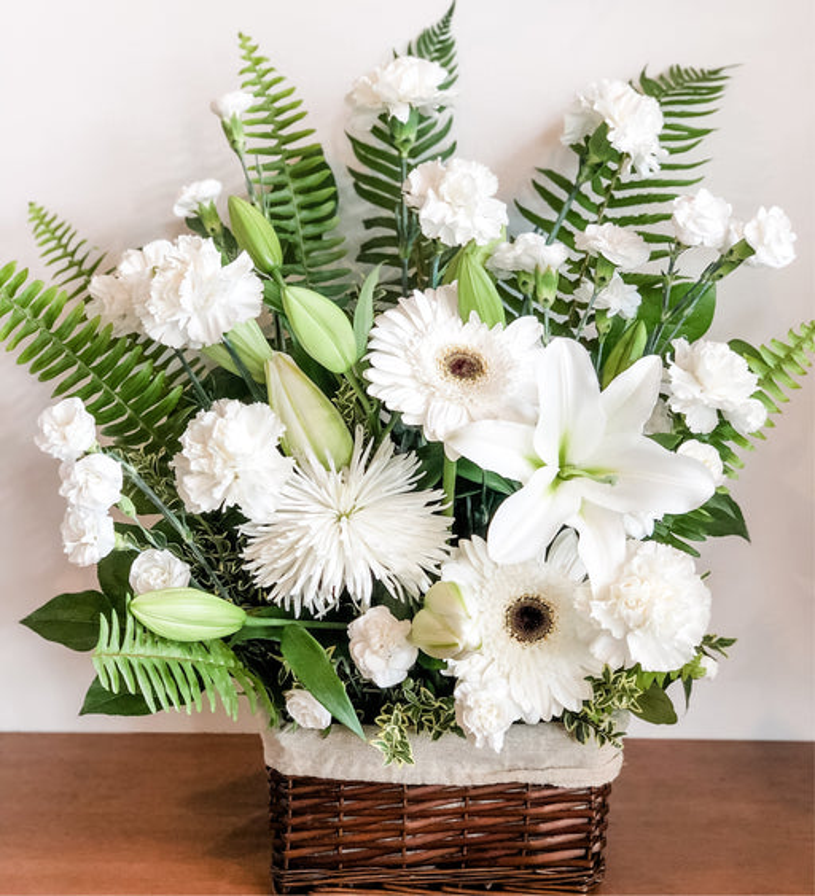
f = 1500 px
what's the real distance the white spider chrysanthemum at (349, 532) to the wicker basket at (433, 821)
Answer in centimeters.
21.1 centimetres
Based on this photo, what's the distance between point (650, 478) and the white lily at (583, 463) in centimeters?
3.9 centimetres
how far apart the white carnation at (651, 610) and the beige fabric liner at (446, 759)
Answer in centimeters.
17.8 centimetres
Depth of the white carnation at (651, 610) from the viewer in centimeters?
83.2 centimetres
